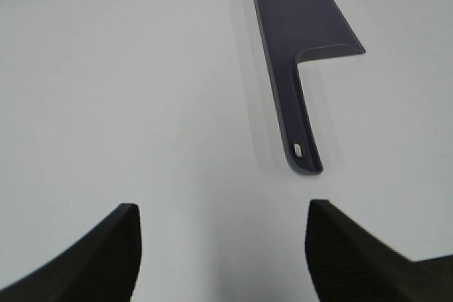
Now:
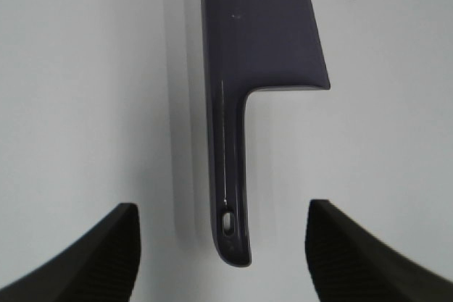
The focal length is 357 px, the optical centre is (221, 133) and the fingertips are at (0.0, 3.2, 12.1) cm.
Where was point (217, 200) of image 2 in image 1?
[287, 135]
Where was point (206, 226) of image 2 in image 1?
[281, 157]
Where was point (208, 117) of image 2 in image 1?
[270, 77]
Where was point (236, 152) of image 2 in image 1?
[297, 100]
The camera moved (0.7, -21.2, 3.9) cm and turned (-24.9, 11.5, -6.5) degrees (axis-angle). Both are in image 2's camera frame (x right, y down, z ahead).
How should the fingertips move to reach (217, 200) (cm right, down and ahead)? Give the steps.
Same point in image 1: (287, 135)
Lens distortion: small
Without the rotation = (287, 135) rotated by (24.9, -11.5, 6.5) degrees = (225, -25)
Parallax in y = -25 − 200 = -225 px
Pixels from centre = -25 − 133 = -158 px
Depth = (focal length × move down − pixels from centre × move ahead) ÷ parallax = (357 × (-21.2) − (-158) × 3.9) ÷ (-225) = (-7568.4 − (-616.2)) ÷ (-225) = -6952.2 ÷ (-225) = 30.9 cm
Right of the camera = (x − centre x) × depth ÷ focal length = (217 − 221) × 30.9 ÷ 357 = -0.3 cm
Down from the camera = (y − centre y) × depth ÷ focal length = (200 − 133) × 30.9 ÷ 357 = 5.8 cm
Offset = (right, down, depth) − fingertips = (-0.3, 5.8, 30.9) − (0.0, 3.2, 12.1) = (-0.3, 2.6, 18.8) cm
Between the fingers? no
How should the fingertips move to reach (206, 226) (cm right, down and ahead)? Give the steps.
Same point in image 1: (281, 157)
Lens distortion: small
Without the rotation = (281, 157) rotated by (24.9, -11.5, 6.5) degrees = (215, -1)
Parallax in y = -1 − 226 = -227 px
Pixels from centre = -1 − 133 = -134 px
Depth = (focal length × move down − pixels from centre × move ahead) ÷ parallax = (357 × (-21.2) − (-134) × 3.9) ÷ (-227) = (-7568.4 − (-522.6)) ÷ (-227) = -7045.8 ÷ (-227) = 31.0 cm
Right of the camera = (x − centre x) × depth ÷ focal length = (206 − 221) × 31.0 ÷ 357 = -1.3 cm
Down from the camera = (y − centre y) × depth ÷ focal length = (226 − 133) × 31.0 ÷ 357 = 8.1 cm
Offset = (right, down, depth) − fingertips = (-1.3, 8.1, 31.0) − (0.0, 3.2, 12.1) = (-1.3, 4.9, 18.9) cm
Between the fingers? no
